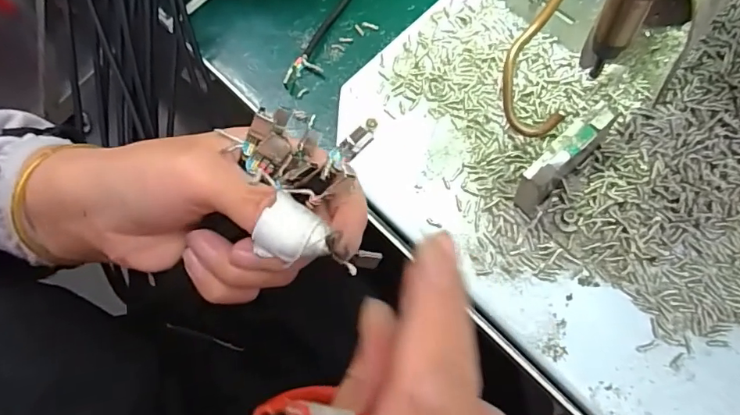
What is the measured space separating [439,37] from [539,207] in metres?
0.115

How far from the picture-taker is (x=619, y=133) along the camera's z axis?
234mm

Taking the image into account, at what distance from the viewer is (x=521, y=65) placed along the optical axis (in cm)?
26.2

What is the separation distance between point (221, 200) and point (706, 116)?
0.228m

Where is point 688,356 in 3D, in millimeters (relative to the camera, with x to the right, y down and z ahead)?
(137, 64, 205)

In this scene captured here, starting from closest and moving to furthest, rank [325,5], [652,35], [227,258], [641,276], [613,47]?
[613,47] < [652,35] < [227,258] < [641,276] < [325,5]

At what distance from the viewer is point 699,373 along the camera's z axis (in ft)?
0.663

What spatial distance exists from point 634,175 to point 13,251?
0.289 meters

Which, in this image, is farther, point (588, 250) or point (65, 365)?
point (588, 250)

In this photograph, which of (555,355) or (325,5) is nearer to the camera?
(555,355)

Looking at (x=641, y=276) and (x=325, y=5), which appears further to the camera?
(x=325, y=5)

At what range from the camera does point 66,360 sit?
0.200 metres

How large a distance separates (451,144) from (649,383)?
0.467ft

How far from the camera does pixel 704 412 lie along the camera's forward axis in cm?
19.7

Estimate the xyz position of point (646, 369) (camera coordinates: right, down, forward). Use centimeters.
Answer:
(12.0, 7.0, 20.6)

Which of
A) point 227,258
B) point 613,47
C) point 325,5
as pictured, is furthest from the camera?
point 325,5

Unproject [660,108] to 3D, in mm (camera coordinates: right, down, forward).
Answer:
(144, -49, 235)

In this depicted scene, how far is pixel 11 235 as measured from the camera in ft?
0.748

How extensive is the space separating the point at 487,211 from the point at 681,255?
0.089 metres

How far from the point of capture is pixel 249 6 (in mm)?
325

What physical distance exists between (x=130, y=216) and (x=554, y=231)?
7.23 inches

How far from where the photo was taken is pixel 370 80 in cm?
27.5

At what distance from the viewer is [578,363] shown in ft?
0.692
